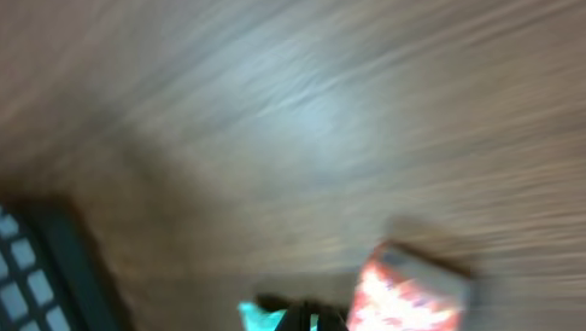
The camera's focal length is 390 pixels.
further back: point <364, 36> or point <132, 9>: point <132, 9>
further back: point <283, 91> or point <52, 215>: point <52, 215>
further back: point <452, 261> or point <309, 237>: point <309, 237>
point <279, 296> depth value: 11 inches
